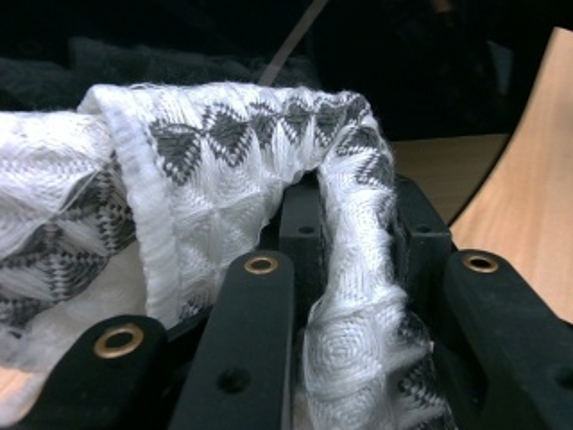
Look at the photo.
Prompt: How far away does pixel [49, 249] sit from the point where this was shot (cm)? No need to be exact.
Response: 8 centimetres, roughly.

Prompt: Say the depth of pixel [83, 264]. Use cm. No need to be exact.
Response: 8 centimetres, roughly.

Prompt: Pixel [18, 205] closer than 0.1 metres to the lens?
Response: yes

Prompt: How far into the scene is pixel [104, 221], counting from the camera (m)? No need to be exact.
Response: It's about 0.08 metres away.

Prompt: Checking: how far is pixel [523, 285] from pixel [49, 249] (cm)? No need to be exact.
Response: approx 9 centimetres

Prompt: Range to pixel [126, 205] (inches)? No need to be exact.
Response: 3 inches from the camera.

